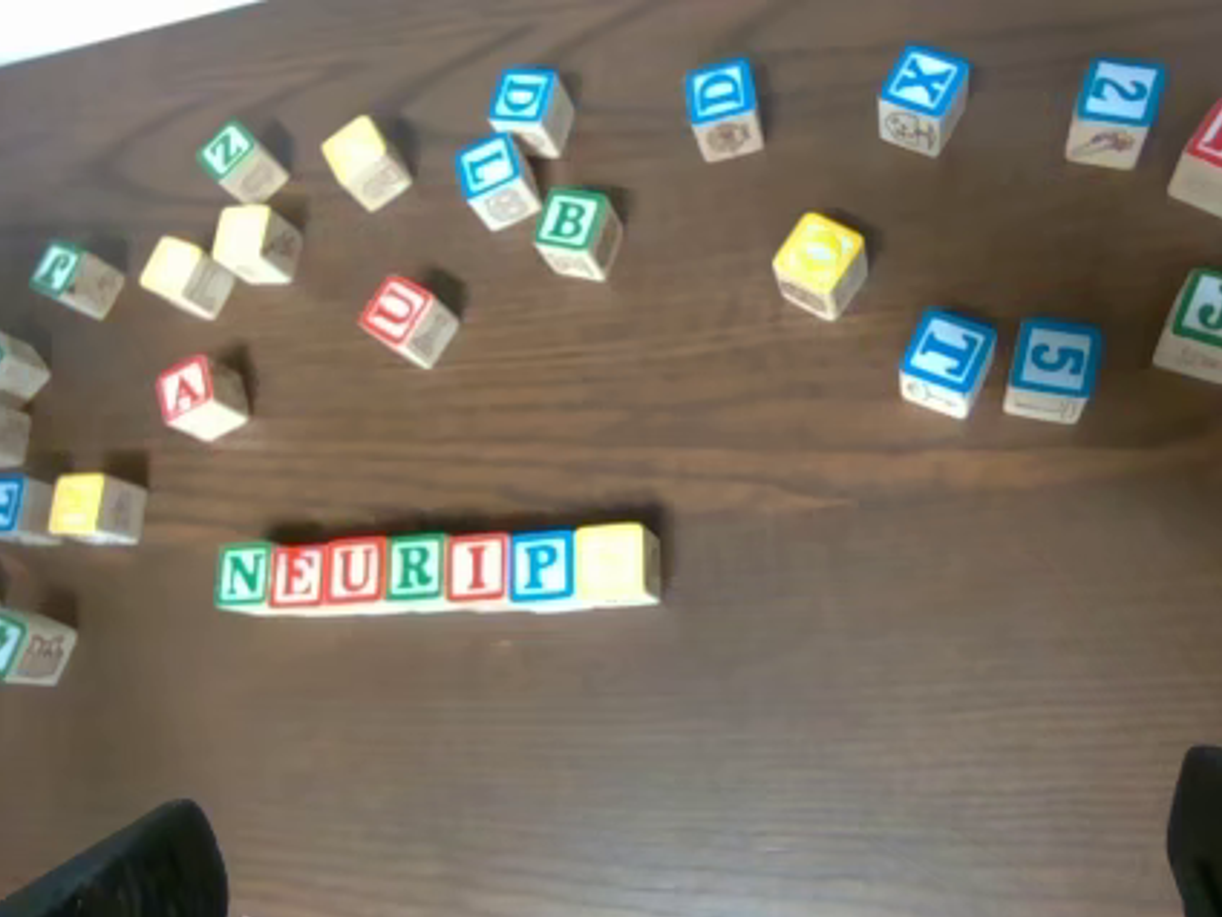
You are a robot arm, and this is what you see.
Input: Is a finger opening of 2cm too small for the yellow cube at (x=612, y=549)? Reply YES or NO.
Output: YES
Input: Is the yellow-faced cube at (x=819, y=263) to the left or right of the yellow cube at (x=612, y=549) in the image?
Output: Right
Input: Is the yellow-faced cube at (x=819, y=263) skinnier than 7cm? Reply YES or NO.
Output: YES
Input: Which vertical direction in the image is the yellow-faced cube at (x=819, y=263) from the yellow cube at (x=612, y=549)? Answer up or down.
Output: Up
